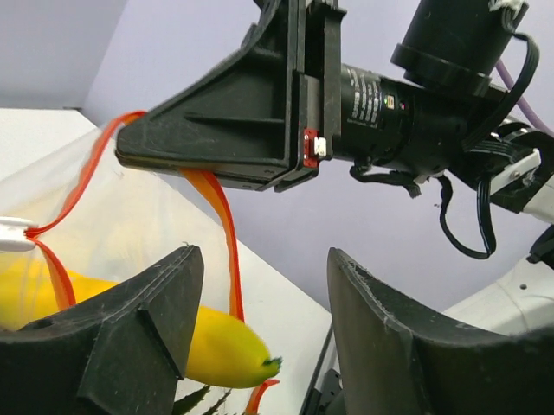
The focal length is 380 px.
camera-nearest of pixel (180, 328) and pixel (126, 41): pixel (180, 328)
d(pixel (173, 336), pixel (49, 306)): 0.094m
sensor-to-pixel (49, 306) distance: 0.170m
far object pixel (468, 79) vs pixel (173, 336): pixel (468, 79)
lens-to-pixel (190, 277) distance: 0.132m
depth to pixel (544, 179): 0.291m
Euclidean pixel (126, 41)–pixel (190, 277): 0.816m
